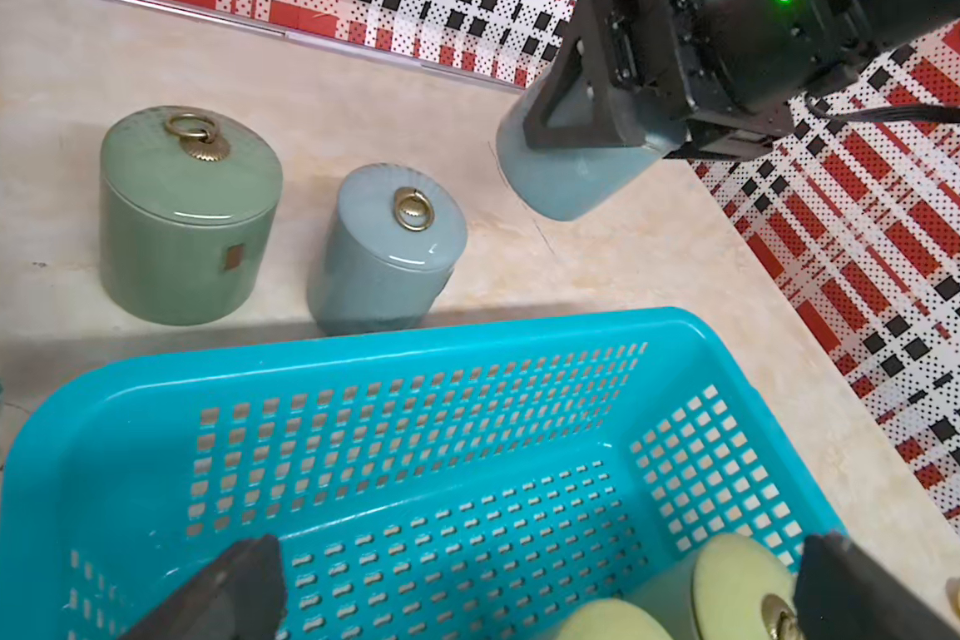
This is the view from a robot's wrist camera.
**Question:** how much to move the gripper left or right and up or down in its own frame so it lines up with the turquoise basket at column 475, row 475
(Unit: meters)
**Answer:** left: 0.036 and down: 0.181

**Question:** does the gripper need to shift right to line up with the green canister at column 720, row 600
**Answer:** Yes

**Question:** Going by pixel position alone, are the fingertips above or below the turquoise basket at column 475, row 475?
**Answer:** Below

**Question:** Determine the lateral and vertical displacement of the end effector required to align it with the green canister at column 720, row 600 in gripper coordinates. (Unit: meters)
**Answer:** right: 0.088 and down: 0.172

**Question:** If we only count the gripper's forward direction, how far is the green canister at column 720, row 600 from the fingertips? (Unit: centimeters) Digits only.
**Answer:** 10.5

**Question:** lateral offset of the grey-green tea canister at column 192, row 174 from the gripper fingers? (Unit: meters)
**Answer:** left: 0.169

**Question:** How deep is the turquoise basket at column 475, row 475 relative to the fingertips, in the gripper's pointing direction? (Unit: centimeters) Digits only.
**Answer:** 18.4

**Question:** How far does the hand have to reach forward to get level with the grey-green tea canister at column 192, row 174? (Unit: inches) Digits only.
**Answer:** 7.8

